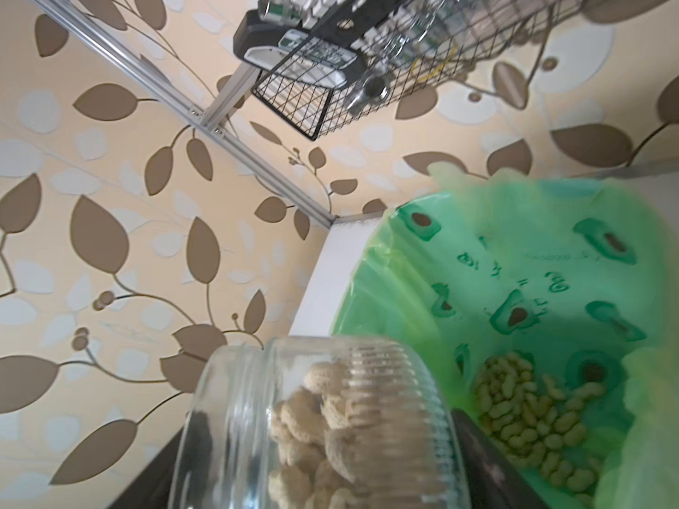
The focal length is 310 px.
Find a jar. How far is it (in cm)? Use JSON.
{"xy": [403, 491], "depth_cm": 6.7}
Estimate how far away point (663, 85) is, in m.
0.339
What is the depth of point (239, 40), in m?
0.268
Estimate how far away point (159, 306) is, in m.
0.708
